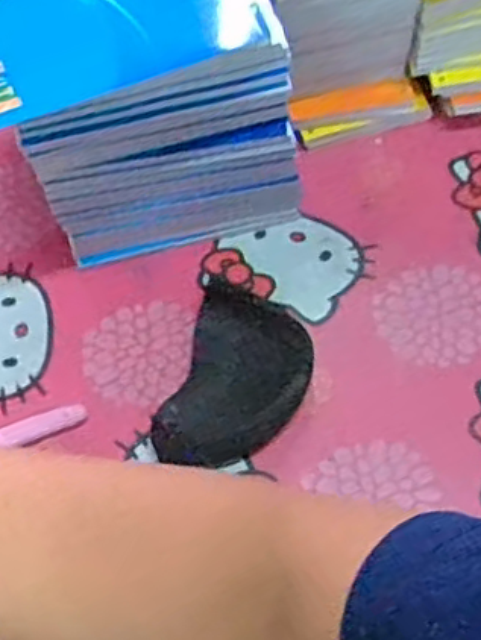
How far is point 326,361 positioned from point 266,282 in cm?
6.1

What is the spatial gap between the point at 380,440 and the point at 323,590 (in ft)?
0.568

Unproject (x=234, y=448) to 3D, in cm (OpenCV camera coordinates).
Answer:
(-0.3, 6.6, 44.0)

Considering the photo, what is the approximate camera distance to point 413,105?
53.2cm

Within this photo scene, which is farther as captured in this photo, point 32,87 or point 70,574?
point 32,87

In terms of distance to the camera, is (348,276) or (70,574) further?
(348,276)

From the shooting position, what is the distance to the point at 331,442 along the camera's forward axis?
0.443 m

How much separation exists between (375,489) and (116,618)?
192mm

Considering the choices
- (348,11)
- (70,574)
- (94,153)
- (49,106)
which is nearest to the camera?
(70,574)

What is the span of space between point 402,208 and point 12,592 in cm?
33.3

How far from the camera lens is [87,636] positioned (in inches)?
10.96

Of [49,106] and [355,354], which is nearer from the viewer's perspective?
[49,106]

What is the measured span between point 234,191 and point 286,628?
262 millimetres

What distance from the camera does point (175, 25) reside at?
39.8 cm

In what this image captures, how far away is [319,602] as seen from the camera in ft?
0.915

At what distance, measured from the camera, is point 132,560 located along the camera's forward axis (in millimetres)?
273

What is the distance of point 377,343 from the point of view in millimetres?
470

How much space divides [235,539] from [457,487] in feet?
0.636

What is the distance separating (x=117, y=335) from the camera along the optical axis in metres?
0.479

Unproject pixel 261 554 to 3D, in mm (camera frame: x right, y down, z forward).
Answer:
(7, 76, 274)

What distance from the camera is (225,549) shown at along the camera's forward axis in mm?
273

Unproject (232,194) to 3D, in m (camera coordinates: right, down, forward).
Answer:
(-0.004, -0.068, 0.479)

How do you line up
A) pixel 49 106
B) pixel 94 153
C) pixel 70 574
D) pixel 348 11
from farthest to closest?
pixel 348 11 → pixel 94 153 → pixel 49 106 → pixel 70 574
